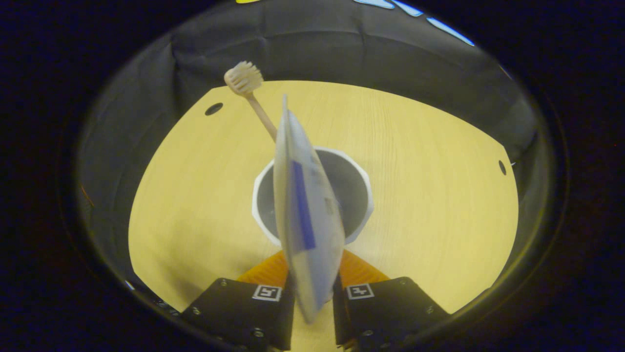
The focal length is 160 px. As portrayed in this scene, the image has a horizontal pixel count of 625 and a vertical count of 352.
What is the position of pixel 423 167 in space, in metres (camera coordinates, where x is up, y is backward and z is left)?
(0.023, -0.209, -0.180)

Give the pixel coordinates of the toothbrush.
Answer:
(243,78)

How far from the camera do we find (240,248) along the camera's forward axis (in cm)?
17.3

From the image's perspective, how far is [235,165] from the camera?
0.224 meters

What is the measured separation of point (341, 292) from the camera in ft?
0.223

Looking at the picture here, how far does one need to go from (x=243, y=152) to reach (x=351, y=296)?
0.251 metres

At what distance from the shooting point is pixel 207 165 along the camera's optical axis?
22.8cm

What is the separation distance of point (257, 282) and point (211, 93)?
1.866 feet

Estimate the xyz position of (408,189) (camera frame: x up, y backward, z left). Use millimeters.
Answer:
(-15, -197, -139)

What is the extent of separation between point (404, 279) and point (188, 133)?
45.6cm

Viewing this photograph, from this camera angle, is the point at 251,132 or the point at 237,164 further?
the point at 251,132

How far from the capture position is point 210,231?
18.1cm

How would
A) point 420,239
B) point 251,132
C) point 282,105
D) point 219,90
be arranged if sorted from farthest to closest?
point 219,90 → point 282,105 → point 251,132 → point 420,239

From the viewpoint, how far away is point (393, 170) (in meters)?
0.210

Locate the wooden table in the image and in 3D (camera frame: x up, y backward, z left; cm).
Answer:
(429, 195), at (-2.7, -18.9, -17.9)

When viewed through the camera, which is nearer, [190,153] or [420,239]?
[420,239]

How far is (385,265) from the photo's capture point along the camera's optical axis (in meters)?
0.156

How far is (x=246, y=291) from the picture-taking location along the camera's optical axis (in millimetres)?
59

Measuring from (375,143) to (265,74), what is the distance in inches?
19.15

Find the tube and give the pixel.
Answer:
[305, 220]
